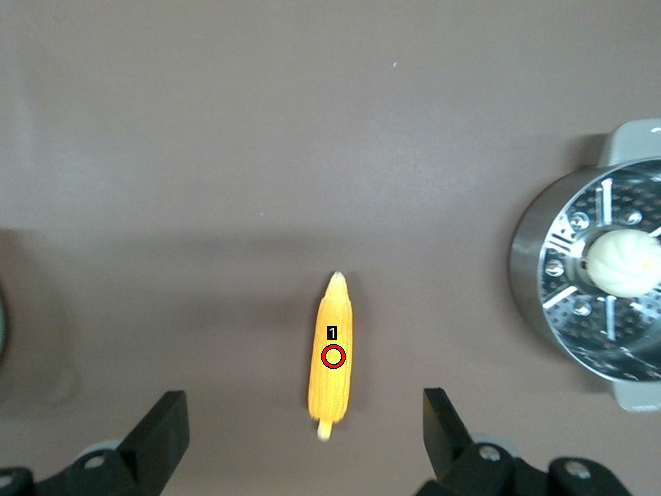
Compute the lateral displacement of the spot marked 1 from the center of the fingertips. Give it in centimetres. Right: 1.4 cm.
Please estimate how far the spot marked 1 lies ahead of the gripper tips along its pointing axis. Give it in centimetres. 29.1 cm.
